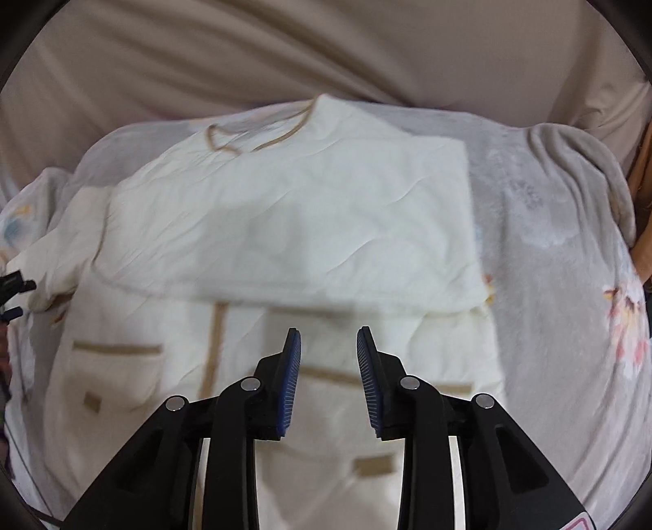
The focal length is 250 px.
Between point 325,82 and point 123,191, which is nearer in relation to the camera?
point 123,191

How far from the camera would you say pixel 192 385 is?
165 mm

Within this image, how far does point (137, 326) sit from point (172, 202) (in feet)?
0.479

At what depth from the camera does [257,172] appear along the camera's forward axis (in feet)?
0.827

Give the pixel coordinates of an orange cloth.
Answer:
[642,196]

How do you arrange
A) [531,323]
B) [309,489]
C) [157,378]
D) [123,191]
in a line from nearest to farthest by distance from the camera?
[309,489] → [157,378] → [531,323] → [123,191]

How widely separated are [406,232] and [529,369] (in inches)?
7.25

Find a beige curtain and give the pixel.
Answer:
(326,53)

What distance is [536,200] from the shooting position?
0.262 metres

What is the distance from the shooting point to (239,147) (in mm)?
273

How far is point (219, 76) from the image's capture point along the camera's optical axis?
0.931 ft

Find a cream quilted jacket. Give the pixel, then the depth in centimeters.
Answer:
(294, 228), 22.2 centimeters

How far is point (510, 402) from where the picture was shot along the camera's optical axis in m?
0.161

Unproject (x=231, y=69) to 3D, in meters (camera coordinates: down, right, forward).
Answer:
(-0.319, -0.149, 0.274)

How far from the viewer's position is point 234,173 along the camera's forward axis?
0.255m

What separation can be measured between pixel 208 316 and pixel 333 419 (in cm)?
13.0

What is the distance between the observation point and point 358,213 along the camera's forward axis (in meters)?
0.219

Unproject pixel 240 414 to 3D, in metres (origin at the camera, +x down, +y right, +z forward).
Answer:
(0.040, -0.025, 0.062)

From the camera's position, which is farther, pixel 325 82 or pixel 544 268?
pixel 325 82

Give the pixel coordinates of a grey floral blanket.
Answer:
(550,253)
